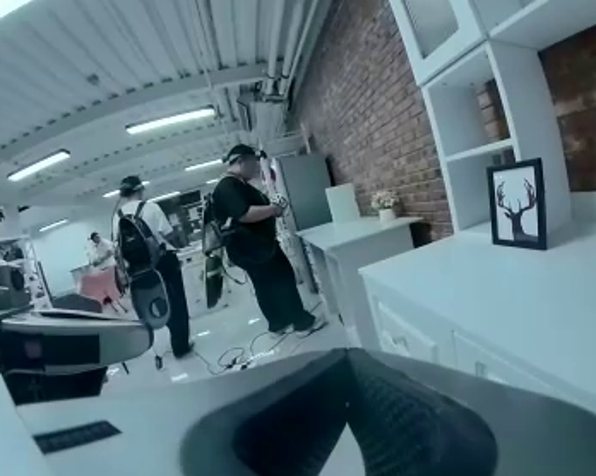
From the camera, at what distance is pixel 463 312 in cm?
33.7

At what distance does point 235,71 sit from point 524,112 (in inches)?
132.32

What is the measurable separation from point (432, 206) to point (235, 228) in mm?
1321

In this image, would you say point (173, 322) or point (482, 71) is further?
point (173, 322)

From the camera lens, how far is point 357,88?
1.675 meters

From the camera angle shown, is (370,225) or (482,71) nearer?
(482,71)

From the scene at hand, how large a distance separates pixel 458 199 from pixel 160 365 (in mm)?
2396

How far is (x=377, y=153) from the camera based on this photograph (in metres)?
1.689

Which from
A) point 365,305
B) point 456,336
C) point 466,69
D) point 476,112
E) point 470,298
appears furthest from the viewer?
point 365,305

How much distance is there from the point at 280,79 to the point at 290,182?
4.361ft

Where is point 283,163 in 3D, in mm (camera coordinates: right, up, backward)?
(-166, 776, -2673)

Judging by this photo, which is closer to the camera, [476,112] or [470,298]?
[470,298]

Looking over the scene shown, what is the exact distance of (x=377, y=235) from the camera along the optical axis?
4.322 ft

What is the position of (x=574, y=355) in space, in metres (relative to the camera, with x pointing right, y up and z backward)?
(0.281, -0.133, -0.164)

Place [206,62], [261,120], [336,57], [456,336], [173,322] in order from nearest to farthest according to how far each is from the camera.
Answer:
[456,336] < [336,57] < [173,322] < [206,62] < [261,120]

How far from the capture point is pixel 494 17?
38.7cm

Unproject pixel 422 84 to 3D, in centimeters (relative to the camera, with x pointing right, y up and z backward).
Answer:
(37.3, 48.5, -66.8)

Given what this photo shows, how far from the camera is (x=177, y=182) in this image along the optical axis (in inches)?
162.14

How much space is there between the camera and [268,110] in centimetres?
382.5

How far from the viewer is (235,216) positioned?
183.2cm

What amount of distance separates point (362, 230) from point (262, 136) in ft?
10.417

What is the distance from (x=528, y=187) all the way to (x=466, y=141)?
1.146ft

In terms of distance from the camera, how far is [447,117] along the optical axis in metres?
0.675
